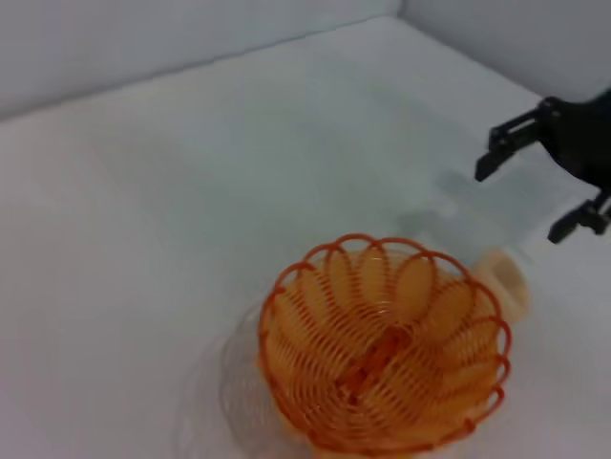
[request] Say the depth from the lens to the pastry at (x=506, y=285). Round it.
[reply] Approx. 40 cm.
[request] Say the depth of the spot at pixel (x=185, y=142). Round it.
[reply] Approx. 47 cm.
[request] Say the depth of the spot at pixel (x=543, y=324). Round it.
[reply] Approx. 43 cm.
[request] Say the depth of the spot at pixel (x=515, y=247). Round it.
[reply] Approx. 49 cm.
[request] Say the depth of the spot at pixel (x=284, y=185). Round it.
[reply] Approx. 46 cm.
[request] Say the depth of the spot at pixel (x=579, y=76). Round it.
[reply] Approx. 76 cm.
